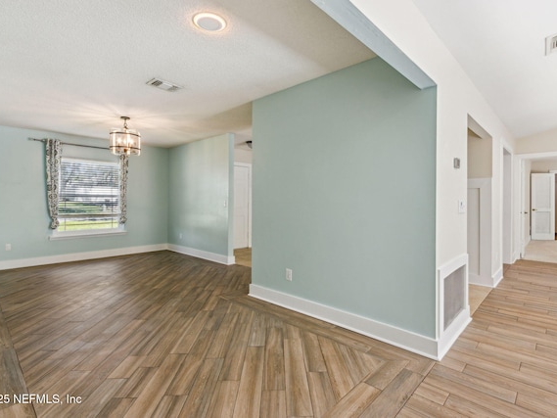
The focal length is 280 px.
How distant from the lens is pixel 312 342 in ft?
7.87

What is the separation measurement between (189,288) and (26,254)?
345 centimetres

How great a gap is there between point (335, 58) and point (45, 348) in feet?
11.2

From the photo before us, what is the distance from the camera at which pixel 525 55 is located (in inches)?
99.1

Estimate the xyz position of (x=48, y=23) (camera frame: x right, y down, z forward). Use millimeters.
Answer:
(-1621, -1307, 2060)

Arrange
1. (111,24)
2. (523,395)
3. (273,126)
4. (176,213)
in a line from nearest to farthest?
(523,395), (111,24), (273,126), (176,213)

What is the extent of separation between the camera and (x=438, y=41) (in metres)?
2.13

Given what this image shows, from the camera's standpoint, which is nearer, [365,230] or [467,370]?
[467,370]

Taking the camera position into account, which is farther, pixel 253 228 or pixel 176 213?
pixel 176 213

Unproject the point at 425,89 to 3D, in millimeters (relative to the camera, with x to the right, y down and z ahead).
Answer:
(1147, -930, 2183)

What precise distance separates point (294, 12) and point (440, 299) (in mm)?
2350

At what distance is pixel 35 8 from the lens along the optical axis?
6.24 feet

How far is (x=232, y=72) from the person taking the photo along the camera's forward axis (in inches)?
109

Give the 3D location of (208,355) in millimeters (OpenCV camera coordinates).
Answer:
(-534, 1136, 2219)

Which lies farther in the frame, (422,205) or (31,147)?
(31,147)

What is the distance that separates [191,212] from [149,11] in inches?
182

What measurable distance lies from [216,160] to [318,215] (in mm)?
3234

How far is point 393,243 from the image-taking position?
7.77 ft

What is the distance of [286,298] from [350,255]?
98 cm

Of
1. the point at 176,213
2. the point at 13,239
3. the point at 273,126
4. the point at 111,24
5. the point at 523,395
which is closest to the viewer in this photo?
the point at 523,395

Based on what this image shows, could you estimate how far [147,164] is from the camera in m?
6.52

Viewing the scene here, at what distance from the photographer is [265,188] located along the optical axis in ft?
11.3

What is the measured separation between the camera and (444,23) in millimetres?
2001
